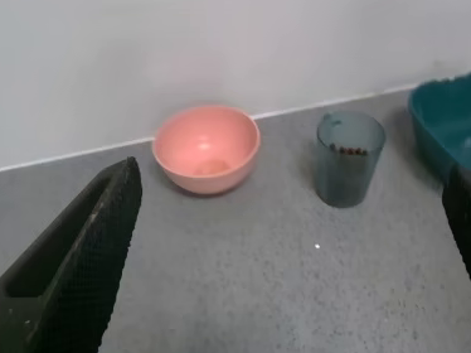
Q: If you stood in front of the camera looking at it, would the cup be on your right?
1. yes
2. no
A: 2
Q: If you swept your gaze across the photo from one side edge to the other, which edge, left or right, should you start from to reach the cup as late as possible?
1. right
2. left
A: 2
